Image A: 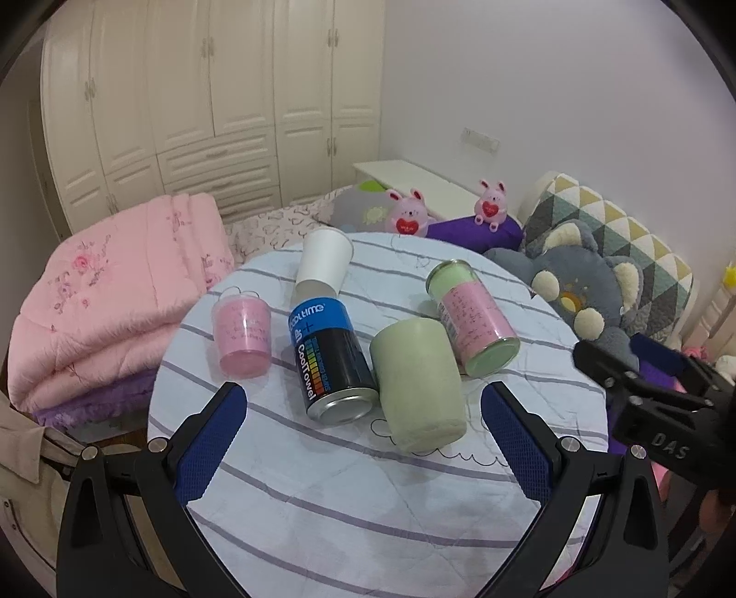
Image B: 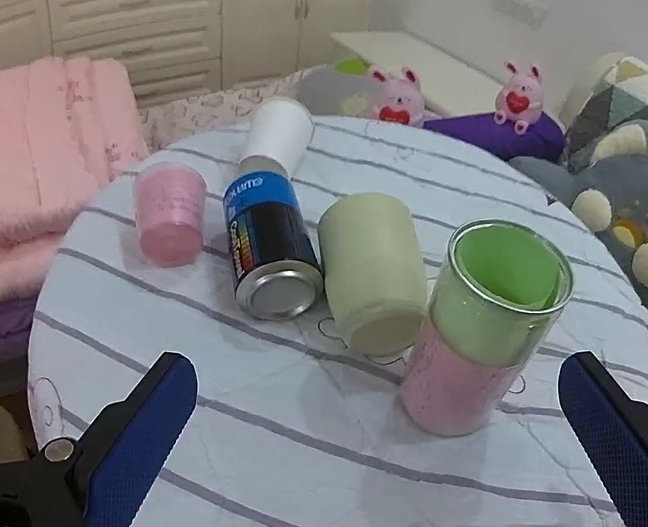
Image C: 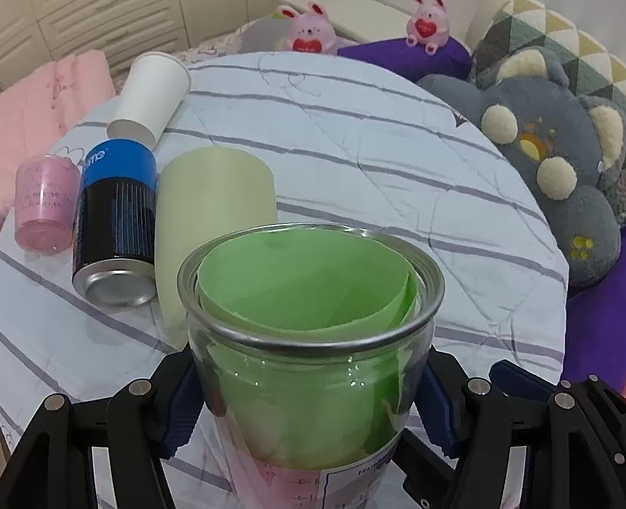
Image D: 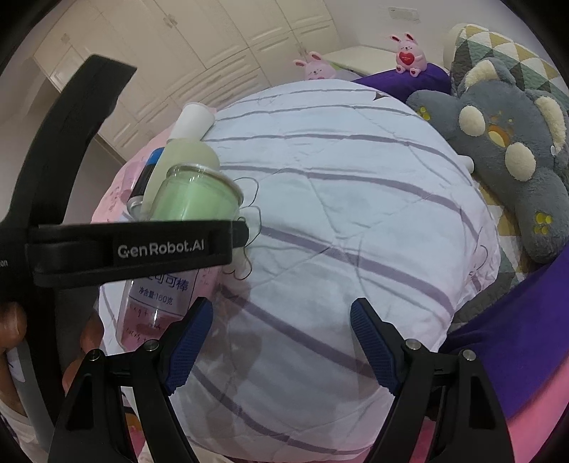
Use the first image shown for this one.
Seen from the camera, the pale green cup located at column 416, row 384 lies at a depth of 21 centimetres.
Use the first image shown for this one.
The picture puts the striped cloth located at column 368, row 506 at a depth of 19 centimetres.
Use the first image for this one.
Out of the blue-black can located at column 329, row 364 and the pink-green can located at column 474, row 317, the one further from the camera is the pink-green can.
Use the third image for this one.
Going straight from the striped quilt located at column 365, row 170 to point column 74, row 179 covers 26 centimetres.
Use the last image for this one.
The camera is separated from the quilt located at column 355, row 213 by 15 centimetres.
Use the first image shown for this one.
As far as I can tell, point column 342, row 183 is 203 centimetres from the camera.
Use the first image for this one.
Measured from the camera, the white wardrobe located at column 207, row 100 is 119 centimetres away.
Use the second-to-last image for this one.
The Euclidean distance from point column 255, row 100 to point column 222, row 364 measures 30 centimetres.
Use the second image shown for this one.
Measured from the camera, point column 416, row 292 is 28 centimetres away.
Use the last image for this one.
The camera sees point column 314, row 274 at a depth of 14 centimetres.
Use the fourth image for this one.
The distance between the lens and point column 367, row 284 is 12 centimetres.
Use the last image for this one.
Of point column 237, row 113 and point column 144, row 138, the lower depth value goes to point column 237, row 113.
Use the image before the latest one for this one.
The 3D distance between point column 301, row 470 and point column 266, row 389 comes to 3 centimetres.
